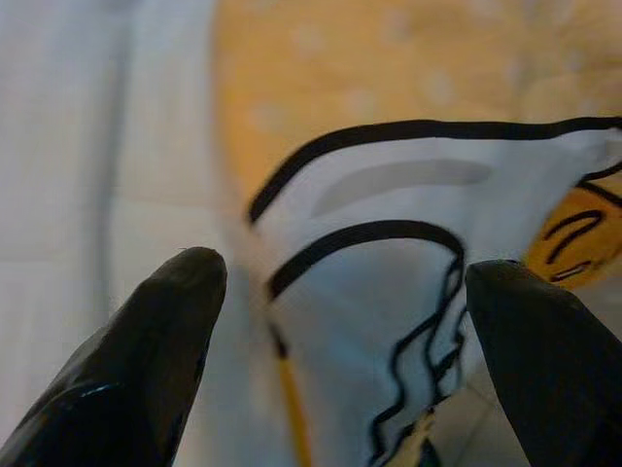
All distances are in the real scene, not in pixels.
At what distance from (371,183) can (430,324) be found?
0.053m

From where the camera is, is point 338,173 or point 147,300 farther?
point 338,173

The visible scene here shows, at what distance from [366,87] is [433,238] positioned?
0.054 meters

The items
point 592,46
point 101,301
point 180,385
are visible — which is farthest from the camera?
point 592,46

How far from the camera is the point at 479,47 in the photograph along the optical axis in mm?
134

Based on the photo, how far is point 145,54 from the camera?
144mm

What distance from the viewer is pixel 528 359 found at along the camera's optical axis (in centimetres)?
7.5

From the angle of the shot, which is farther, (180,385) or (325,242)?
(325,242)

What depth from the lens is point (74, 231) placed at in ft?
0.386

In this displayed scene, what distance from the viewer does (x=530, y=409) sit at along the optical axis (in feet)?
0.244

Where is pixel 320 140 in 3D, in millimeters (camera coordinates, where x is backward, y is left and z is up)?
(-126, -2, 30)

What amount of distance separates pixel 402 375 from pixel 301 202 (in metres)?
0.068

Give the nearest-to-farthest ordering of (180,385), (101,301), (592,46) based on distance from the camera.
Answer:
(180,385), (101,301), (592,46)

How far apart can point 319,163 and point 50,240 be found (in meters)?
0.083

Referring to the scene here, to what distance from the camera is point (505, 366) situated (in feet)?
0.273

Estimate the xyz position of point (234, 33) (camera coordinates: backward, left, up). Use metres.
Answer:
(-0.136, 0.028, 0.070)

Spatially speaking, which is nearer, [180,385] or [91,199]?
[180,385]

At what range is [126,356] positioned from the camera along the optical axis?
6.1cm

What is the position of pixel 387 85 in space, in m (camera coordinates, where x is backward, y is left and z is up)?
(-0.128, -0.024, 0.049)

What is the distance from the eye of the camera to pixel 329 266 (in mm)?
120

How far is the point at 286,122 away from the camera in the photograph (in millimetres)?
124

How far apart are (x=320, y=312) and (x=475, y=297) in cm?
4.5
